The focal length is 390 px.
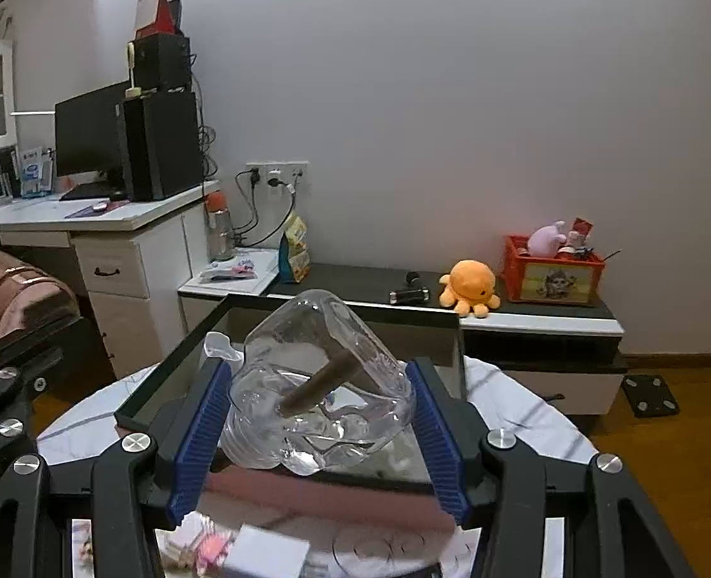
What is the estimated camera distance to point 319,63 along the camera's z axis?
1186 millimetres

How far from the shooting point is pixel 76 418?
31.4cm

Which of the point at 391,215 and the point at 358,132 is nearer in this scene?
the point at 358,132

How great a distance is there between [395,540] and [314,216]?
1290mm

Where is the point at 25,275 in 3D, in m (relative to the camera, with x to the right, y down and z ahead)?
(-0.118, -0.003, 0.104)

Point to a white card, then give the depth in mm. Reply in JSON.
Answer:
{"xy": [266, 554], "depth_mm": 208}

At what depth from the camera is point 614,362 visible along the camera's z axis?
1043mm

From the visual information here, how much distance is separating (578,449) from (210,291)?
1.143 metres

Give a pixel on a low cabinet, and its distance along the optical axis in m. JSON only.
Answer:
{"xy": [533, 335], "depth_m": 1.064}

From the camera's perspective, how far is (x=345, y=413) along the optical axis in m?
0.104

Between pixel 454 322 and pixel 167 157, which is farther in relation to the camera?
pixel 167 157

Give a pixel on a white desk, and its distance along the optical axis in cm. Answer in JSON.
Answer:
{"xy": [120, 240], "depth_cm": 98.9}

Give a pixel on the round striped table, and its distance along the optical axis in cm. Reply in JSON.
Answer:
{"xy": [527, 424], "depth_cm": 33.5}

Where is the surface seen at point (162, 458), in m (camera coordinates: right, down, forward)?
(-0.038, 0.035, 0.066)

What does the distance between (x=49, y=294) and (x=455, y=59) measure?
133.6 centimetres

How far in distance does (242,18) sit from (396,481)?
150.0 centimetres

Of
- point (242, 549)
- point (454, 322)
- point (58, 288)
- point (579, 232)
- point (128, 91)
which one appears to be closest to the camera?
point (58, 288)

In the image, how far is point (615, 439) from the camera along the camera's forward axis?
3.563 ft

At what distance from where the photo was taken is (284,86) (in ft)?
4.060

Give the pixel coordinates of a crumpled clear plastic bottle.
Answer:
(317, 405)

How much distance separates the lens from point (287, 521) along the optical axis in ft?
0.825

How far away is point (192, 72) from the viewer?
125.3cm
